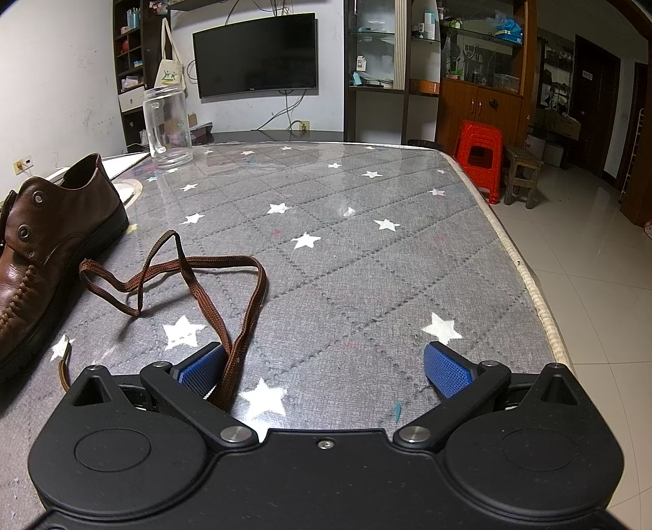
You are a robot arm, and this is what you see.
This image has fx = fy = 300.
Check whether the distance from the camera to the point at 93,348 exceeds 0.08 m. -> Yes
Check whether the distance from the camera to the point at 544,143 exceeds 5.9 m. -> No
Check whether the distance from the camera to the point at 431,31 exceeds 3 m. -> No
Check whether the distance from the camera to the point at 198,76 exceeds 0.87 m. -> Yes
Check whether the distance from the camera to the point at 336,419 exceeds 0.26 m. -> No
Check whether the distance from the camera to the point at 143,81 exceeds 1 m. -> Yes
